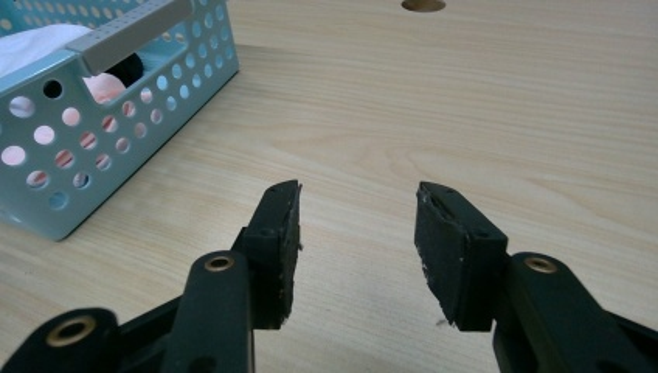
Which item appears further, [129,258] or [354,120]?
[354,120]

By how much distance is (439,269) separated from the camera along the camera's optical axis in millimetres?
83

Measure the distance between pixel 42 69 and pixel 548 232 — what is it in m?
0.24

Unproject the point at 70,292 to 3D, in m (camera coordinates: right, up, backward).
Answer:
(-0.123, -0.051, -0.160)

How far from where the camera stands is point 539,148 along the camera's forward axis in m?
0.21

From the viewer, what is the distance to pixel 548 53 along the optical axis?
11.46 inches

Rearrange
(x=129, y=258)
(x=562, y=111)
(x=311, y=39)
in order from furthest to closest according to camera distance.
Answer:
(x=311, y=39)
(x=562, y=111)
(x=129, y=258)

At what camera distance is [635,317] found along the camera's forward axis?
13.9 cm

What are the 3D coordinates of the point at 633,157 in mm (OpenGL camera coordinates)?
(184, 17, -201)

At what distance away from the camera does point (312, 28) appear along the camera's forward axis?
352mm

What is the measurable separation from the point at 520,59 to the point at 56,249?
14.04 inches

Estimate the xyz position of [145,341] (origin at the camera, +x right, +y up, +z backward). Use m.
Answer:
(-0.034, -0.029, -0.062)

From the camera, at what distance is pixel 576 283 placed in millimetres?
60

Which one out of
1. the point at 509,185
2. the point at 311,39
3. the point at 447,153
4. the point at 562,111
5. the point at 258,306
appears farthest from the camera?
the point at 311,39

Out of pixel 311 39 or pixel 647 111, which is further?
pixel 311 39

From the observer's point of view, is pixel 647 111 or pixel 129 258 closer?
pixel 129 258

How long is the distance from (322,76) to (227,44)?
0.262 feet

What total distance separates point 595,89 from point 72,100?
0.34 m

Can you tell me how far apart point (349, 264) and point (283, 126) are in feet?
0.39

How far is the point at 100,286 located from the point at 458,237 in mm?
168

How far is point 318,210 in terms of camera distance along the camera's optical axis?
0.612ft

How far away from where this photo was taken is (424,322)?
0.14 m

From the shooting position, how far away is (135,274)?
0.17 meters
